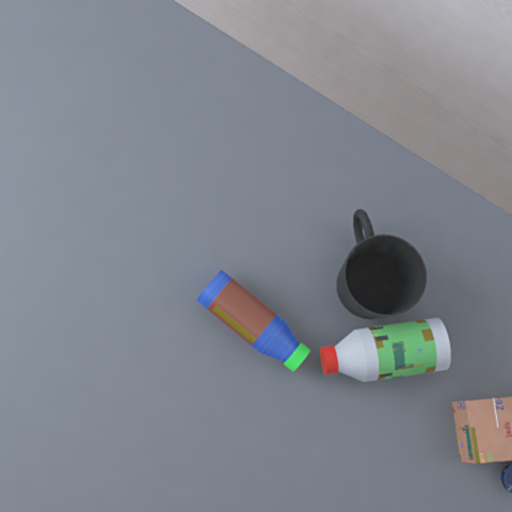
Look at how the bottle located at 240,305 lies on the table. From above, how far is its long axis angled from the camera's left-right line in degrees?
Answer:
Around 39 degrees.
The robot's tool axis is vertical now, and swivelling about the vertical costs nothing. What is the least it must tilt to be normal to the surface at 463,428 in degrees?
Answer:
Around 90 degrees.
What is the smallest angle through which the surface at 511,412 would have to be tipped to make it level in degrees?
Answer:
Around 0 degrees.
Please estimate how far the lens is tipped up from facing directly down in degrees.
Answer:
Around 12 degrees.
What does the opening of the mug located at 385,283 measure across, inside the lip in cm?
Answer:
Around 8.3 centimetres.
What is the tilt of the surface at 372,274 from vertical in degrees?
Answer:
Around 90 degrees.
